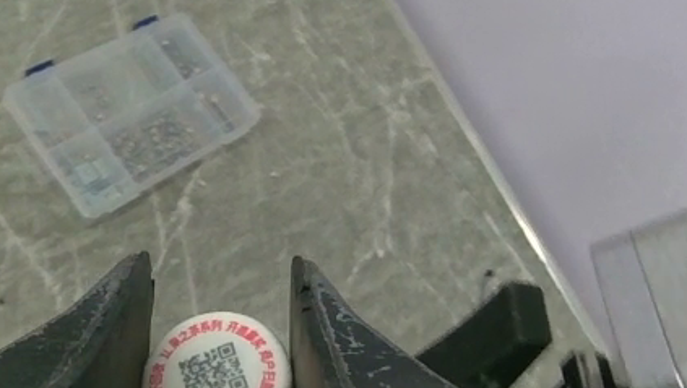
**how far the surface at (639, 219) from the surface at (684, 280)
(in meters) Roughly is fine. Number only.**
0.69

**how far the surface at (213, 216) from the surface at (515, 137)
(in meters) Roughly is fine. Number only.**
0.40

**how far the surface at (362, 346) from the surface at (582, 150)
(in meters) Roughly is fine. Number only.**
0.77

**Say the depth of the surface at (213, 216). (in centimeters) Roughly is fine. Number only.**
65

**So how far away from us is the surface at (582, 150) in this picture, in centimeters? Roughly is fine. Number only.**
81

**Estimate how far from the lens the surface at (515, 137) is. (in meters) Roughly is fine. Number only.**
0.87

